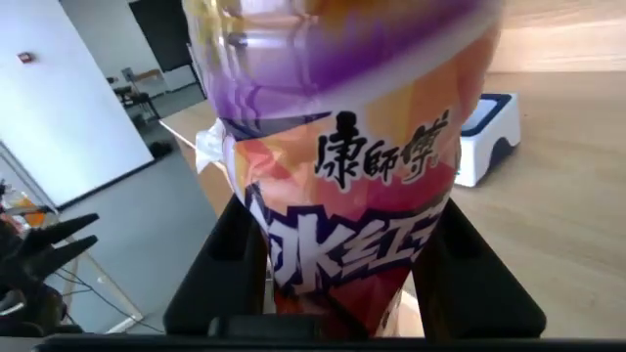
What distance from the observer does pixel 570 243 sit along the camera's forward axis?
8.96 inches

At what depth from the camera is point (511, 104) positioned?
30.7 centimetres

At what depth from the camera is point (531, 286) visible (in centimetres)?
21.3

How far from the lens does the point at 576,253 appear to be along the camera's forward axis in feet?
0.72

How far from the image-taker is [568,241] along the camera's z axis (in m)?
0.23
